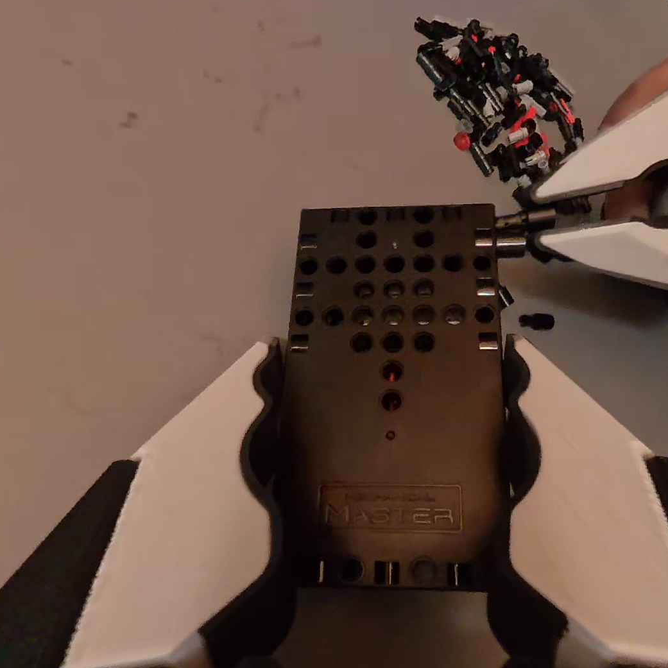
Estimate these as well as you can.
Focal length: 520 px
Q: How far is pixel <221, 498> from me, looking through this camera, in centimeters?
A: 8 centimeters
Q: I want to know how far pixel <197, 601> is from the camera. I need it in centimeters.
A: 7 centimeters
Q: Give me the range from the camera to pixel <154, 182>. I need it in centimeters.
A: 16 centimeters
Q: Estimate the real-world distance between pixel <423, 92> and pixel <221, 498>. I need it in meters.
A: 0.22 meters
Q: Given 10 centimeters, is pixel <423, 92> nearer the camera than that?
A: Nope
